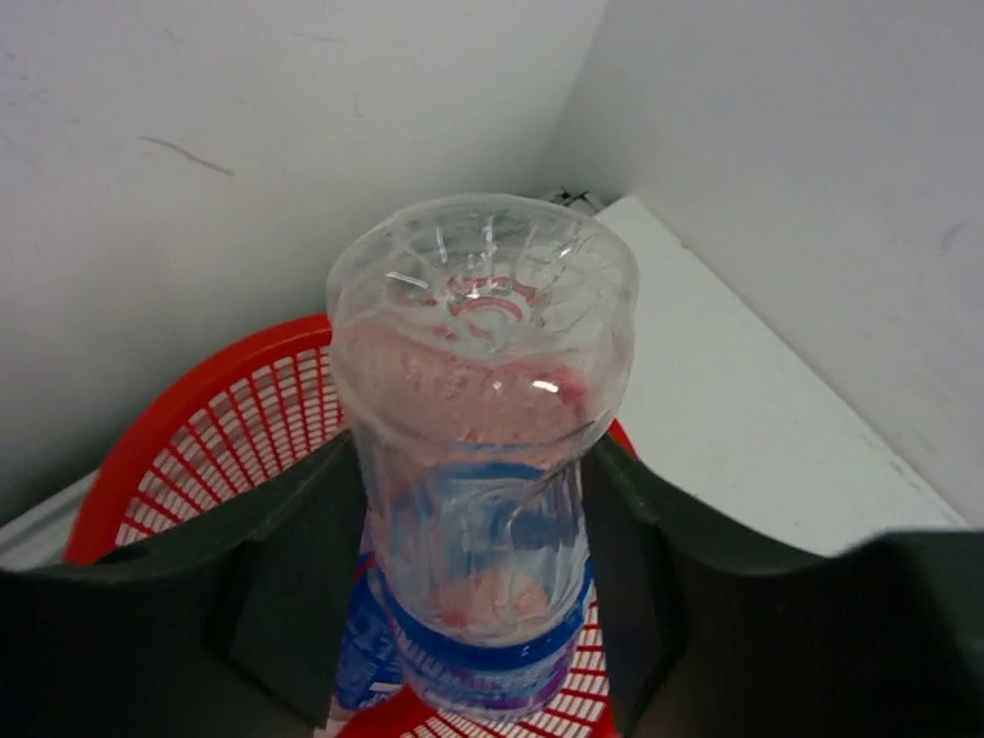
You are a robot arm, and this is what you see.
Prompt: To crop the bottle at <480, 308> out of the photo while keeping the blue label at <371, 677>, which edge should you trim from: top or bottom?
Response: top

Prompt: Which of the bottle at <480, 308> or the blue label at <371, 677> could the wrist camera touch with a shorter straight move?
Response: the bottle

